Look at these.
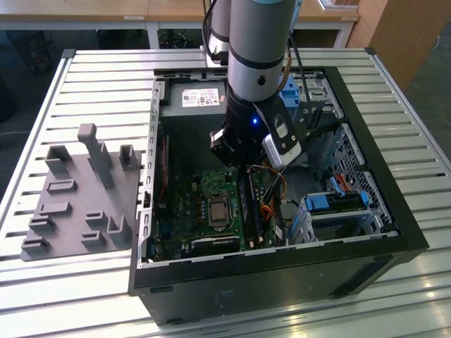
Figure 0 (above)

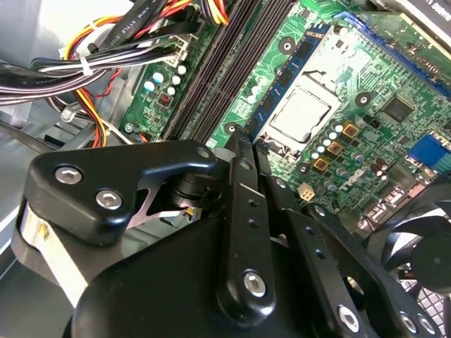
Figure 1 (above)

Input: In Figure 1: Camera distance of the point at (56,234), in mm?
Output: 67 mm, roughly.
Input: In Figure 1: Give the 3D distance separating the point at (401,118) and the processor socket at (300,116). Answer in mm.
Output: ~83 mm
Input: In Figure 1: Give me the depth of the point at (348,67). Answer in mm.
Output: I'd say 204 mm.
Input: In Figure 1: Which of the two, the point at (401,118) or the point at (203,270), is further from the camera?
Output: The point at (401,118).
